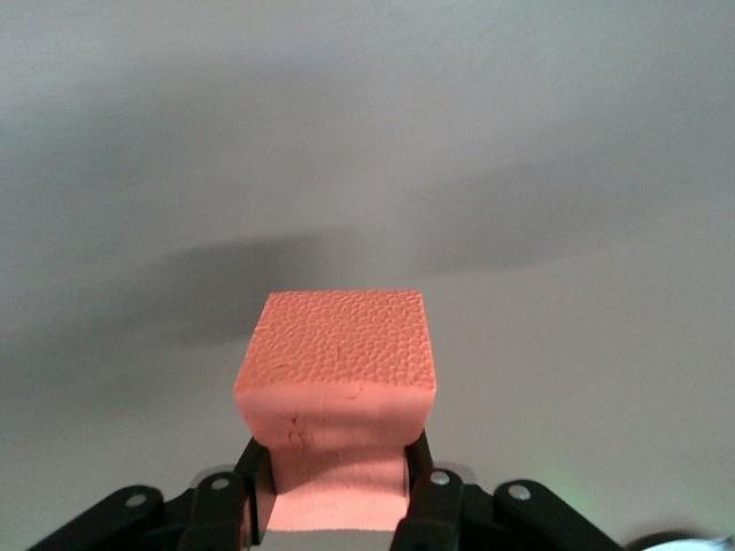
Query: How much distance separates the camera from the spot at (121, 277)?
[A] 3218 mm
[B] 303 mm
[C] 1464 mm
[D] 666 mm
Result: [B]
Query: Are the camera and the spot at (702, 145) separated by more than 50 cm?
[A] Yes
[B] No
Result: [B]
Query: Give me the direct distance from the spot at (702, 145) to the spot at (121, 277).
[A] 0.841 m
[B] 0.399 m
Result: [B]
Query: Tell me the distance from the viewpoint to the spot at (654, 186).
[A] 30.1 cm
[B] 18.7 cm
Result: [A]
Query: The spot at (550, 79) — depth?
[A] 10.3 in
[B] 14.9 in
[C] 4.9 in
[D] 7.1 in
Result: [A]
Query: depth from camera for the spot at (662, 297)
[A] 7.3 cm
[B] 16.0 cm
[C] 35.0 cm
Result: [C]
